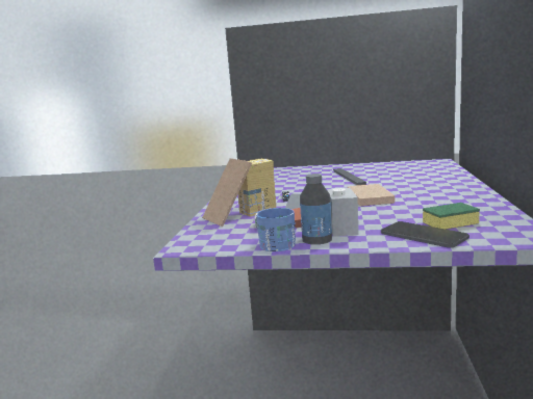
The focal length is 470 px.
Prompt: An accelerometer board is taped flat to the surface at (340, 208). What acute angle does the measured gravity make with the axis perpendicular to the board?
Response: 90°

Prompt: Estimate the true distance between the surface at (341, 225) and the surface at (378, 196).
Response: 23.6 cm

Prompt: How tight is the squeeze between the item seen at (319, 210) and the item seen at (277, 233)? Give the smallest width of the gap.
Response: 1.4 cm

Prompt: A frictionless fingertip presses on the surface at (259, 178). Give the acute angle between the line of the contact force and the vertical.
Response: 90°

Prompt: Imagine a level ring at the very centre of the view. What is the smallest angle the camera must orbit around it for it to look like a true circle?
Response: 76°

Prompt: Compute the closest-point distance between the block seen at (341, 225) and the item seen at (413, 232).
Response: 4.2 cm

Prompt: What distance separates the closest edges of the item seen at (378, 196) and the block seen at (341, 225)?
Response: 12.6 cm

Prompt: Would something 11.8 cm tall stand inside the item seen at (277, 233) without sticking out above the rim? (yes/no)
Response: no

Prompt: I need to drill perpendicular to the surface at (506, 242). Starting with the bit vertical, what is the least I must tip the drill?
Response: 0°

